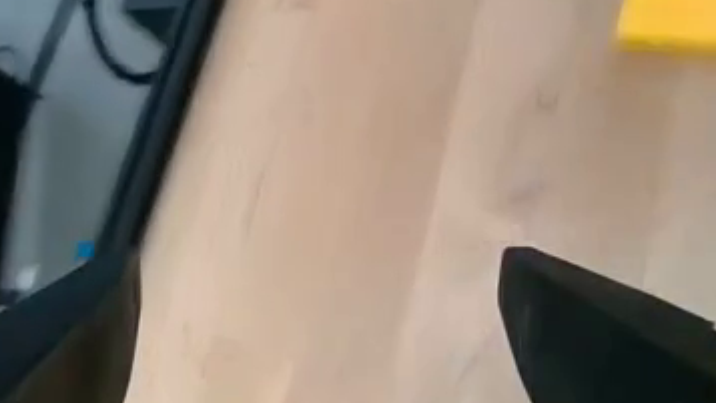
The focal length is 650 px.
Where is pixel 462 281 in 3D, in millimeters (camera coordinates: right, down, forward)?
(47, 37, 315)

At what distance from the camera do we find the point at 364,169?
346mm

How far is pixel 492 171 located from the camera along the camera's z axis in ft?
1.07

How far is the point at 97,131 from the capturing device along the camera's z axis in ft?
4.96

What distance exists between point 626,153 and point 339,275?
0.14m

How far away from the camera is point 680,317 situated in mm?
86

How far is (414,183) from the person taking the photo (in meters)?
0.34

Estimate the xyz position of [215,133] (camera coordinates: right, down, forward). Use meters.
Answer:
(-0.085, -0.041, 0.379)

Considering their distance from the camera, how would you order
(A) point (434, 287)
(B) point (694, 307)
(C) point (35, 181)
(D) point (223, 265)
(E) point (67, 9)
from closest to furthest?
(B) point (694, 307) → (A) point (434, 287) → (D) point (223, 265) → (C) point (35, 181) → (E) point (67, 9)

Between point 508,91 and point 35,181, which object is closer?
point 508,91

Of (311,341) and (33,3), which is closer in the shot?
(311,341)

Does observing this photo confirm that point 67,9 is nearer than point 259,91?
No

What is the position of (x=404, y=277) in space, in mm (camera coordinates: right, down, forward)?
(21, 37, 323)

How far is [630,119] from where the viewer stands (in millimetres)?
314

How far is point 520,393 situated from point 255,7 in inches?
10.42

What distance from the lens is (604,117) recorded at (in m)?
0.32

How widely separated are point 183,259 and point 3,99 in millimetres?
1405

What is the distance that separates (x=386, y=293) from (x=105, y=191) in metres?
1.28

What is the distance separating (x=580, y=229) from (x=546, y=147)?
0.138ft

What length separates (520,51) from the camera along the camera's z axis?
1.115 ft

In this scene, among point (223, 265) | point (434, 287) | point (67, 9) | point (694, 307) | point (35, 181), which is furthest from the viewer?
point (67, 9)

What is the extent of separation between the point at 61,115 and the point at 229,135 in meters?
1.39

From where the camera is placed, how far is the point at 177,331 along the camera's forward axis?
34.9 cm
